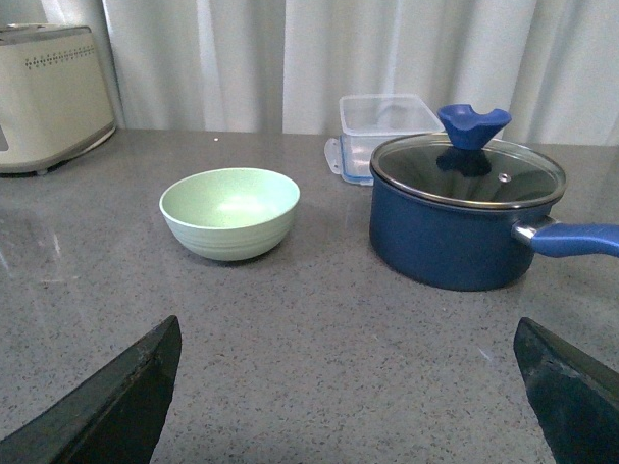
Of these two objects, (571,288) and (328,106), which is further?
(328,106)

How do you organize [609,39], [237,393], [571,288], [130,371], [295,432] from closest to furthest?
[130,371], [295,432], [237,393], [571,288], [609,39]

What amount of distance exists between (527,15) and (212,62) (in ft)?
1.621

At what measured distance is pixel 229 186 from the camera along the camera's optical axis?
1.450ft

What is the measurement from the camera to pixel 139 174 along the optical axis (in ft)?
1.908

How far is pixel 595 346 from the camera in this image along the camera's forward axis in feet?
0.959

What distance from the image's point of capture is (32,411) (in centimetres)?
24.6

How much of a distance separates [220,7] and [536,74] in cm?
52.1

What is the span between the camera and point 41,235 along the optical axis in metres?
0.437

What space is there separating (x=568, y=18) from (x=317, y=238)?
552 mm

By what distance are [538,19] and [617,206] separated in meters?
0.321

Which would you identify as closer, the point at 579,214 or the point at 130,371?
the point at 130,371

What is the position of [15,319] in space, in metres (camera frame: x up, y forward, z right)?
(-0.070, 0.319, -0.235)

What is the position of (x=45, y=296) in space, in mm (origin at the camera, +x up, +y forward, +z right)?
(-55, 344, -227)

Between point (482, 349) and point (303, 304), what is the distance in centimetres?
13.8

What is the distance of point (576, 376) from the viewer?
0.259 ft

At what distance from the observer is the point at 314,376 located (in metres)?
0.268

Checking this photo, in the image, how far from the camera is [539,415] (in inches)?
3.53

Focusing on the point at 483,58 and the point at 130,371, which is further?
the point at 483,58

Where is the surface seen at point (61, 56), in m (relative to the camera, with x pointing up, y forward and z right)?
(0.252, 0.576, -0.355)

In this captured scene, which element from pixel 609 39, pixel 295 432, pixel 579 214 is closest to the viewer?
pixel 295 432

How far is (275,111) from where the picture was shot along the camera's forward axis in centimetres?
74.0
